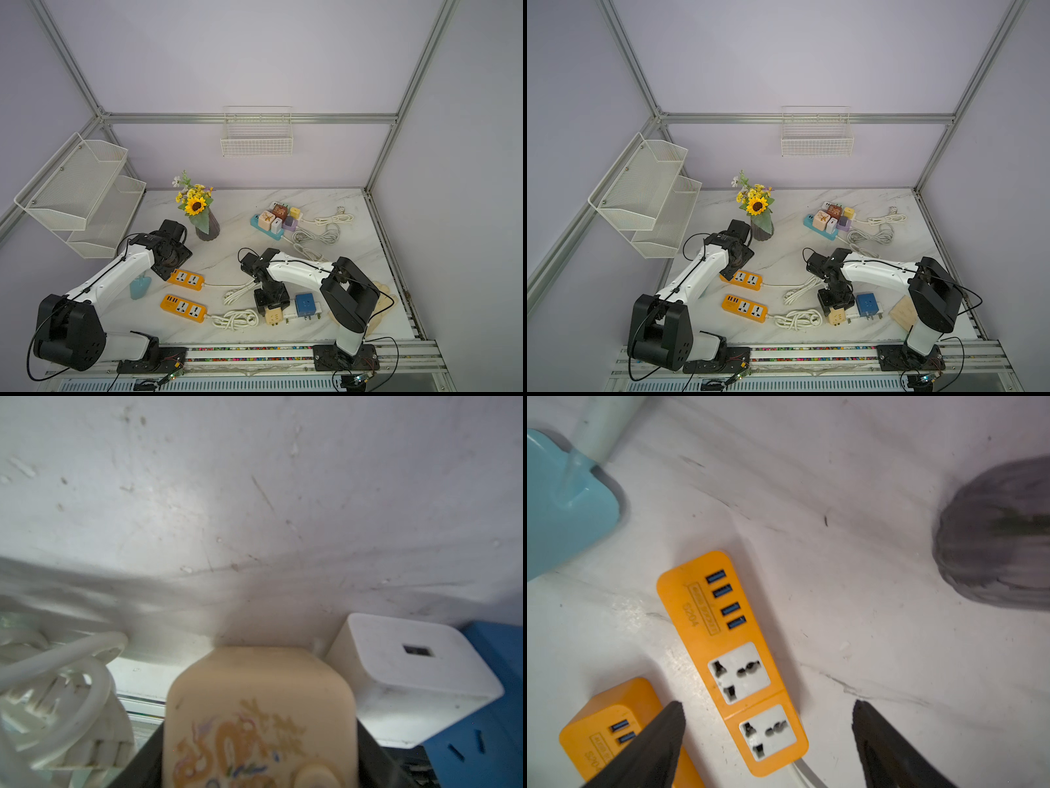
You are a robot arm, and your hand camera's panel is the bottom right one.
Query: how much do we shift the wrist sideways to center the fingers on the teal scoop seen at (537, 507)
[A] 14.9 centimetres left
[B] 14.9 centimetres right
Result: [A] 14.9 centimetres left
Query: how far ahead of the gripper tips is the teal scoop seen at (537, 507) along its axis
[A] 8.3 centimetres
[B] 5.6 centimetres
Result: [A] 8.3 centimetres
